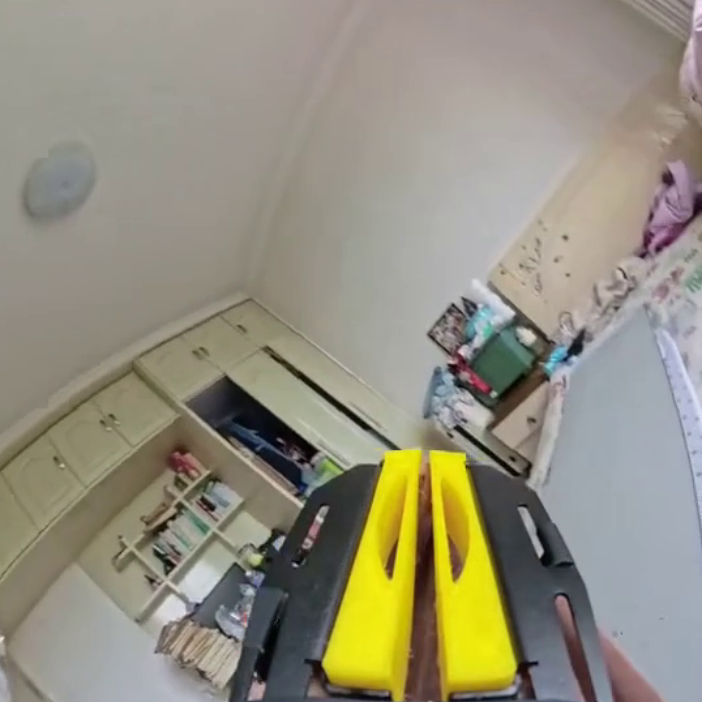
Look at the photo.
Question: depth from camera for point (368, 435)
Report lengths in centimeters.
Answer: 269.4

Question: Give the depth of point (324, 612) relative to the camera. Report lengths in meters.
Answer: 0.060

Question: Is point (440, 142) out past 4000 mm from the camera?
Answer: no

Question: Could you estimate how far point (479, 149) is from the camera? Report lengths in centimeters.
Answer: 197.9

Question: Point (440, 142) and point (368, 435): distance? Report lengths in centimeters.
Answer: 201.7

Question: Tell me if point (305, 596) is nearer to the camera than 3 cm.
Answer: no

